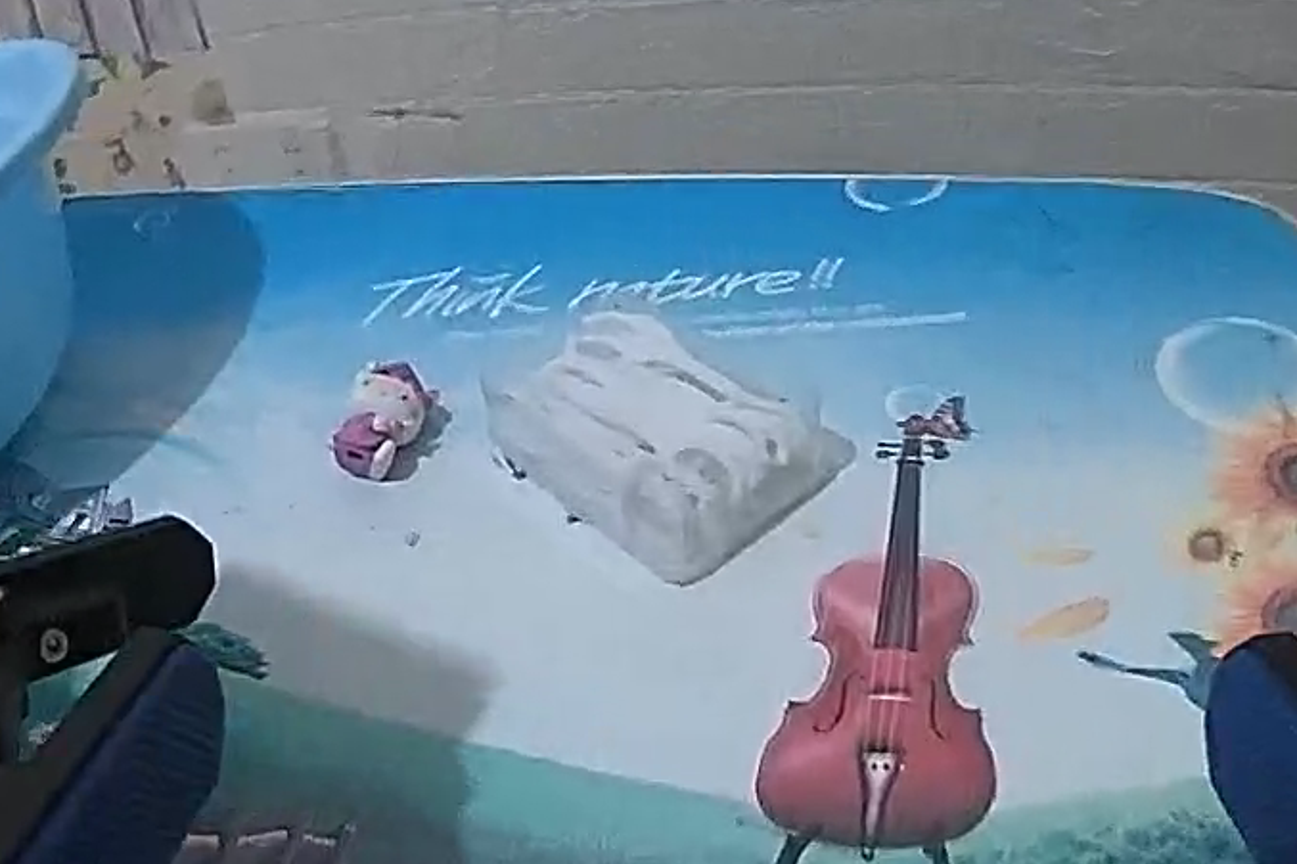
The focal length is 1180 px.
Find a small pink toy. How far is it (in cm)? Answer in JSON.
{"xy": [376, 445], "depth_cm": 29.8}
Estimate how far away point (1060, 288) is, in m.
0.343
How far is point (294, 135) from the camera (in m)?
1.003
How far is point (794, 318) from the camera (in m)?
0.348
